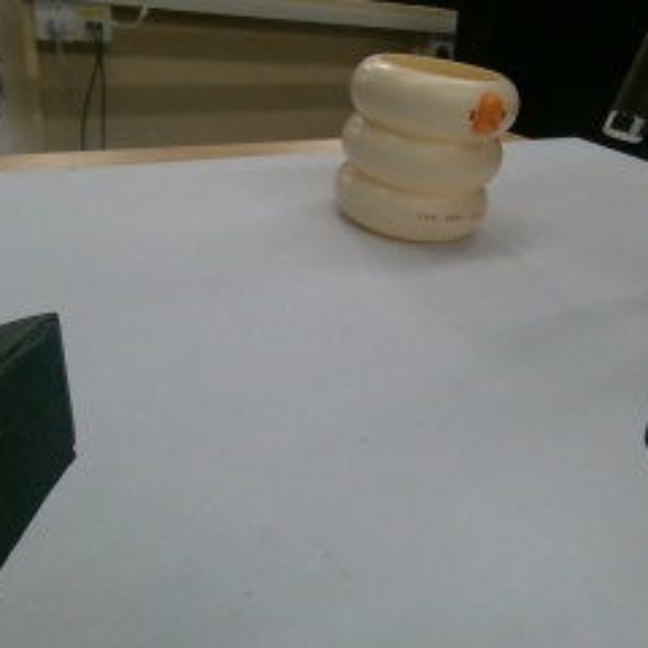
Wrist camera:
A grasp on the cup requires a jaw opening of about ten centimetres.
